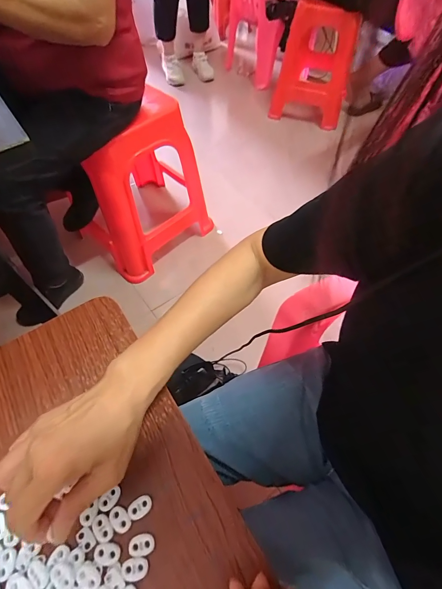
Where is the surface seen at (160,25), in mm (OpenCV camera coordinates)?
(-310, -1374, 1531)

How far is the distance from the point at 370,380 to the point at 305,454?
0.468 ft

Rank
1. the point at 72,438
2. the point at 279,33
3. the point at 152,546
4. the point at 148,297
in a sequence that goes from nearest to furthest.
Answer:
1. the point at 72,438
2. the point at 152,546
3. the point at 148,297
4. the point at 279,33

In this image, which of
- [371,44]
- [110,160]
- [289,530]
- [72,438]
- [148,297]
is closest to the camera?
[72,438]

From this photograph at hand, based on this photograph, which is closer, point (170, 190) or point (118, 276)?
point (118, 276)

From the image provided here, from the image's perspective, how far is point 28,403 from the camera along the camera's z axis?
361 mm

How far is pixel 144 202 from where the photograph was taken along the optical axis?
1.208m

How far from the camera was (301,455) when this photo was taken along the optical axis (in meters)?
0.439

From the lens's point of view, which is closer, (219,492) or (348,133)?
(219,492)

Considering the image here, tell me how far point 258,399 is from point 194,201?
72.8 centimetres

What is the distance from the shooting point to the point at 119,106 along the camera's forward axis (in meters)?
0.655

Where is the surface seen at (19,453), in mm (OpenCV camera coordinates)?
(-162, 127, 256)

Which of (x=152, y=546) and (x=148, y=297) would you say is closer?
(x=152, y=546)

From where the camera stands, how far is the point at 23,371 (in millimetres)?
375

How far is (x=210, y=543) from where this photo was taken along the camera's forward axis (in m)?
0.288

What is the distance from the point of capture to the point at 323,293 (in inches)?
18.35

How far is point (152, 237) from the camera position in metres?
0.977

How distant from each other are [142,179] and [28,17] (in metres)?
0.791

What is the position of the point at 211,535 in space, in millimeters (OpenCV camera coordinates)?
(-8, 219, 292)

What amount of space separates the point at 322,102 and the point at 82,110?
1240 millimetres

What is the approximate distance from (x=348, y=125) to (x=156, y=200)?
105.9 centimetres

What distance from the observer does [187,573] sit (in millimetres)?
284

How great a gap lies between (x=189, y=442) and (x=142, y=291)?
29.46 inches
